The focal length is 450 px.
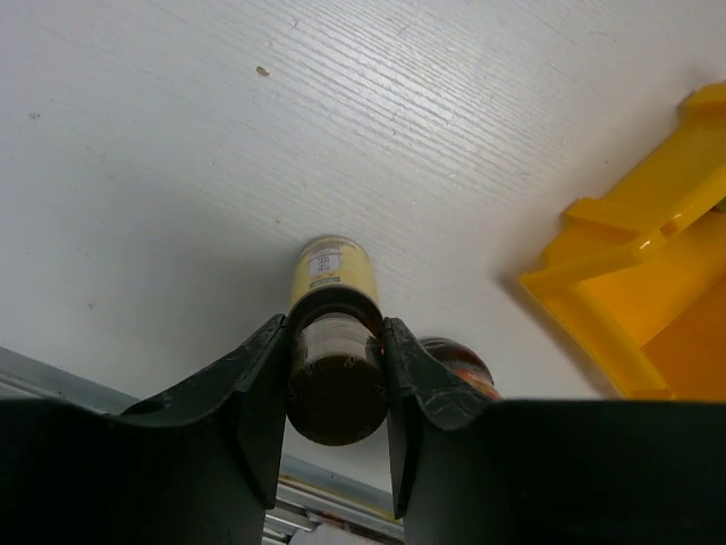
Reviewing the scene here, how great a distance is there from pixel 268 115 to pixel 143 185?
0.258 feet

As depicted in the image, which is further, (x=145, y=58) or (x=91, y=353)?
(x=91, y=353)

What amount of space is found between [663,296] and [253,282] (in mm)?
258

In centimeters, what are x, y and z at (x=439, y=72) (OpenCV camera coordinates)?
(4.6, -11.1, 24.0)

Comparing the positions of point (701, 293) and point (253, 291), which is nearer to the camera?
point (253, 291)

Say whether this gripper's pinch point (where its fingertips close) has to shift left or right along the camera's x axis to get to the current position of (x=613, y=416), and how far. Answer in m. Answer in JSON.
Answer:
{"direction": "right", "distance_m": 0.024}

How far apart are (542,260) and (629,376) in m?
0.083

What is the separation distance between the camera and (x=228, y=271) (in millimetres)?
259

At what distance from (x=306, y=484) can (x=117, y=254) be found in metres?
0.193

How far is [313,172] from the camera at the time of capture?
0.248 meters

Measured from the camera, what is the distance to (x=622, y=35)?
243 mm

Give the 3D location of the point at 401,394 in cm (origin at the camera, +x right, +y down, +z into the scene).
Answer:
(1.0, 2.4, 9.2)

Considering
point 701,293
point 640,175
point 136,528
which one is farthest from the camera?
point 701,293

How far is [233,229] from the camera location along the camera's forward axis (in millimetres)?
253

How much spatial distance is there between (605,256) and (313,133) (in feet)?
0.524

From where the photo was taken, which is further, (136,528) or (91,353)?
(91,353)

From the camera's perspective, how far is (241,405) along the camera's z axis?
8.5cm

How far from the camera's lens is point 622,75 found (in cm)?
24.9

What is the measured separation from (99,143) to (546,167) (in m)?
0.249

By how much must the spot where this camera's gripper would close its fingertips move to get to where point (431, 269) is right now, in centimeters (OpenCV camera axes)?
(5.2, -2.1, 11.9)

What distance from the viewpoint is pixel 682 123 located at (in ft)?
0.844

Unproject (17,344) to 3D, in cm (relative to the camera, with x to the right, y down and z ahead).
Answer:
(-19.8, 4.0, 25.9)

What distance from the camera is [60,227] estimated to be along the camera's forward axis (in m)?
0.244

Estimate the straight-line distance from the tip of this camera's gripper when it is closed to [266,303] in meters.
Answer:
0.125

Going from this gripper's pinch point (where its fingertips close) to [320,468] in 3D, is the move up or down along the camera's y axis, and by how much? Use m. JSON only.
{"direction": "down", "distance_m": 0.113}

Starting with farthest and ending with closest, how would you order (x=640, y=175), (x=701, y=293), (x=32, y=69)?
(x=701, y=293)
(x=640, y=175)
(x=32, y=69)

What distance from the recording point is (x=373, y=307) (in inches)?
5.77
